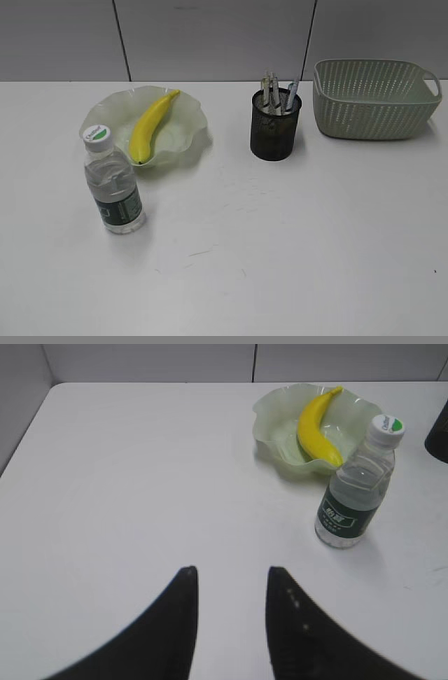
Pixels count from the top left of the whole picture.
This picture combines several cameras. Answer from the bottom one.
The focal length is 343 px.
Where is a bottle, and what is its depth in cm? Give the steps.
Position in the image: (354, 494)
Edges: (338, 470), (385, 492)
Size in pixels = √((385 - 338)² + (492 - 470)²) = 52 px
Real size ≈ 4.9 cm
Distance from the camera = focal length × real size / size in pixels = 343 × 4.9 / 52 = 32.3 cm
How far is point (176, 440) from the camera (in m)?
0.565
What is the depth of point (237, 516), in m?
0.450
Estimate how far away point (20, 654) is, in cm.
32.6
